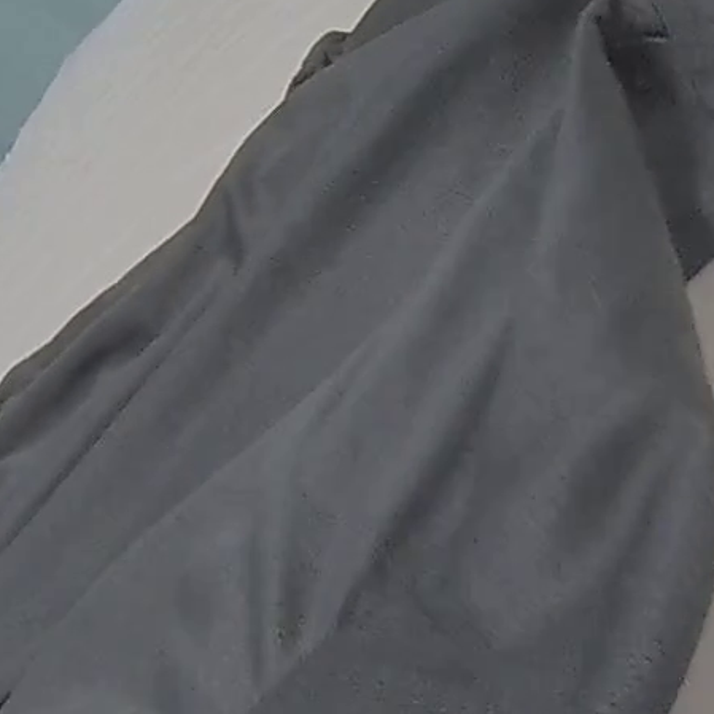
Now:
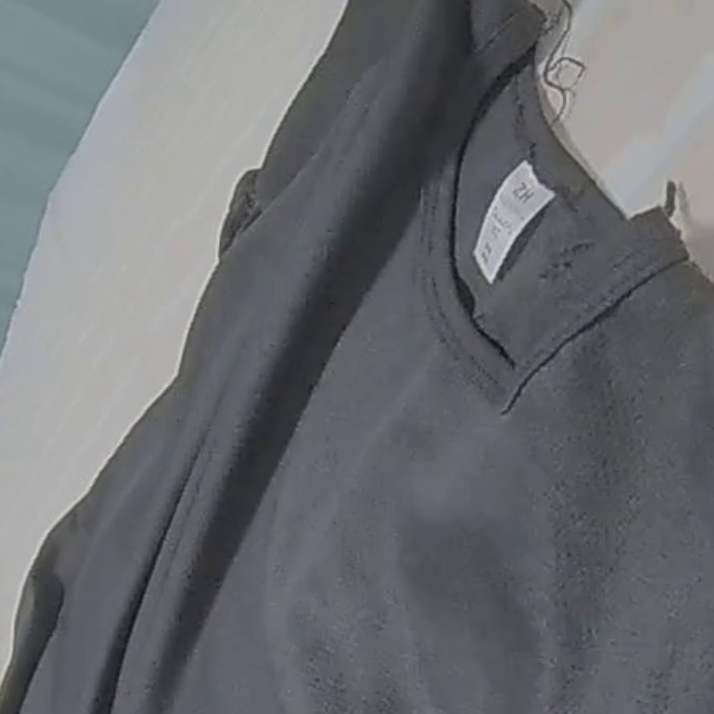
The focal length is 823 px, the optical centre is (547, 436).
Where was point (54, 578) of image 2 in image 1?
[8, 407]
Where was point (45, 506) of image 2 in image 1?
out of view
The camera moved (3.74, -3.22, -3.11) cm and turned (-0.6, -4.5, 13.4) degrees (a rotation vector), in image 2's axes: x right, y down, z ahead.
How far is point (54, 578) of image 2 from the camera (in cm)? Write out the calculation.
In image 1: (8, 407)
Lens distortion: too large to triangulate
Estimated depth ≈ 46.5 cm
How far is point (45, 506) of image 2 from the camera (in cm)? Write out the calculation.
In image 1: out of view, so can't triangulate
Estimated depth ≈ 57.9 cm
